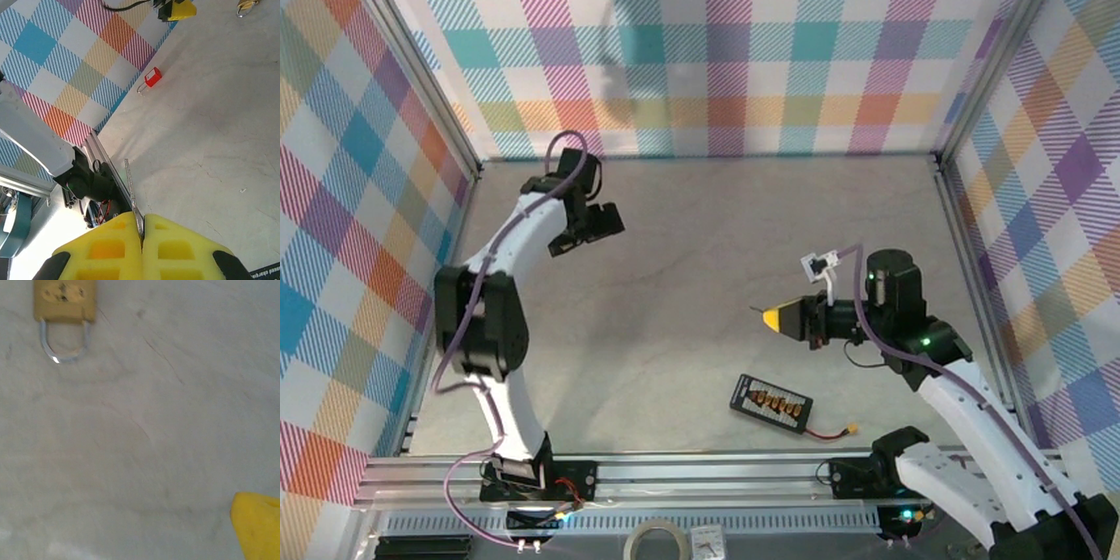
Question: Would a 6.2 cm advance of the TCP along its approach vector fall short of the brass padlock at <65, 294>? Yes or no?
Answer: yes

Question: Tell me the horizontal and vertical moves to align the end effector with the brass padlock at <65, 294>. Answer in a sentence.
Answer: Depth aside, aligning with the brass padlock at <65, 294> needs a move of 3.5 cm left and 7.6 cm up.

